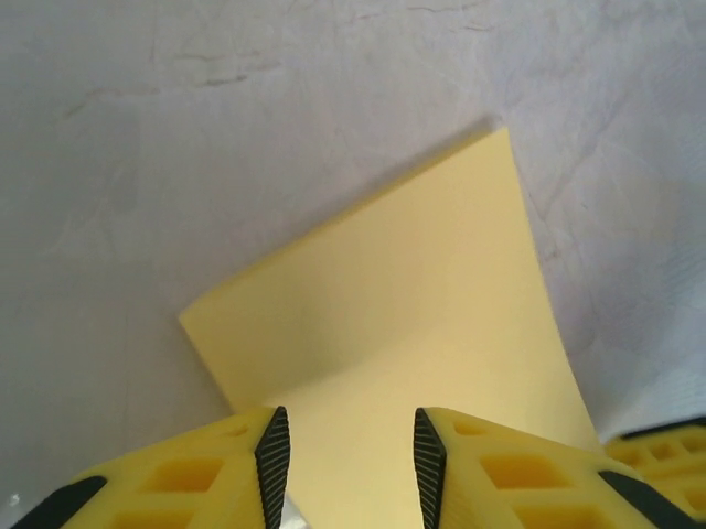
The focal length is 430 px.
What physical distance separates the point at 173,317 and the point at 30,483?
3.8 cm

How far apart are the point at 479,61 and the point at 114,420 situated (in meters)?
0.123

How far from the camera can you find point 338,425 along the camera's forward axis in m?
0.113

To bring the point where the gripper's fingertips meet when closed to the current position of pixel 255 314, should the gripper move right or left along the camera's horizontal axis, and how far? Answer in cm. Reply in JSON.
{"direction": "left", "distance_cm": 2.1}

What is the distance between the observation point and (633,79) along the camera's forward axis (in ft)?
0.530

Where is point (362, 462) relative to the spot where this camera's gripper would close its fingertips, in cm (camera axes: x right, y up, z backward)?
(0.4, -2.0, -2.7)

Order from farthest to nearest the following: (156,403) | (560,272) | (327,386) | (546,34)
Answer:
(560,272)
(546,34)
(327,386)
(156,403)

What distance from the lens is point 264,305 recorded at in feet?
0.314

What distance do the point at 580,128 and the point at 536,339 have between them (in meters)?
0.076

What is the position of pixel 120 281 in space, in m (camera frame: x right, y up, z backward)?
(-0.042, -0.003, -0.079)

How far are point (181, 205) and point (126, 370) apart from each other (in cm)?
3.3

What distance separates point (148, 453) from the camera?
0.225 feet

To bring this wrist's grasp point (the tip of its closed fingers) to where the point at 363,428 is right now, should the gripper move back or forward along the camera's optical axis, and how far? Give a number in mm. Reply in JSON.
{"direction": "forward", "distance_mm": 25}

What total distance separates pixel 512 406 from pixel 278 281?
0.101 metres

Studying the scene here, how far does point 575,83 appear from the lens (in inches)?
5.61

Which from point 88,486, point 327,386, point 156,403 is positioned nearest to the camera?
point 88,486

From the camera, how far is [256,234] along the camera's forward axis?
0.301ft

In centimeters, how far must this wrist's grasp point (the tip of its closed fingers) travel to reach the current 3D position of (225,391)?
2.8

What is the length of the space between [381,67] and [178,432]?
0.093 m

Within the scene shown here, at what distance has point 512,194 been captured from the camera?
0.136m

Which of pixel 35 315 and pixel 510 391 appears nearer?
pixel 35 315

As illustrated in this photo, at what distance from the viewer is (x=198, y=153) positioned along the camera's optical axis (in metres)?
0.082

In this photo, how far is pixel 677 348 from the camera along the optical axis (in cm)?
24.3

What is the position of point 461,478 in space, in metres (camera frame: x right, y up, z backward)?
(0.016, -0.030, -0.061)

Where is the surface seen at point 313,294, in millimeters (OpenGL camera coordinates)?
(-8, -7, -102)

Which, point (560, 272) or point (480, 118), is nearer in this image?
point (480, 118)
